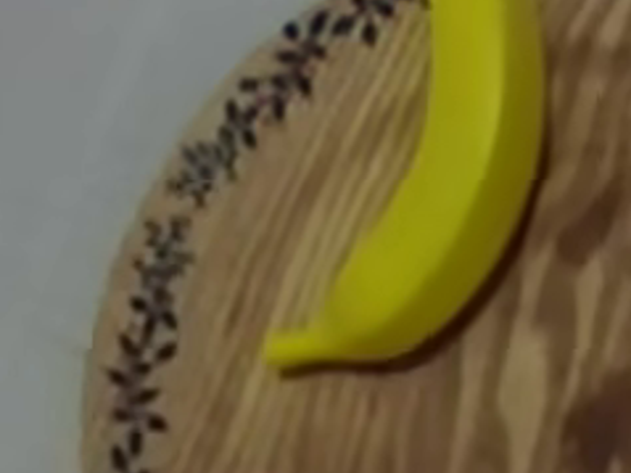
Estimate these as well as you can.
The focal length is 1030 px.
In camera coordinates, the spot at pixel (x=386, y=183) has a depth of 344 millimetres.
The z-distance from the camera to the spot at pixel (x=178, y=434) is 340 millimetres.
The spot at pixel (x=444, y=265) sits 299 millimetres from the camera.
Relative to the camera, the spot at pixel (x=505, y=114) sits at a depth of 300 millimetres.
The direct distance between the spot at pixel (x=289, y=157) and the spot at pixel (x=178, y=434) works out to 104 millimetres.
